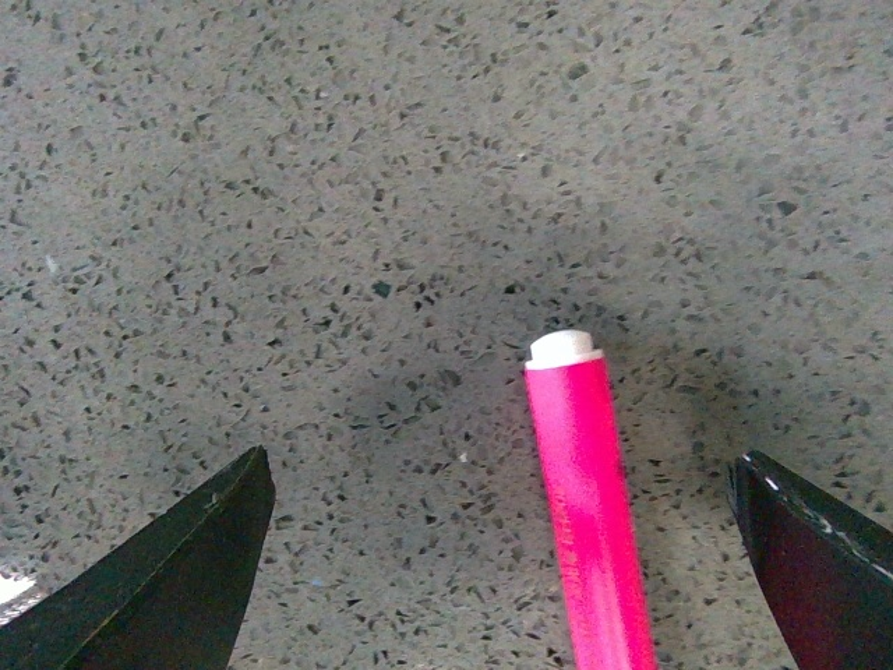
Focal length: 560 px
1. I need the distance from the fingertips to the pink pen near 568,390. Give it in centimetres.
Around 2.0 centimeters.
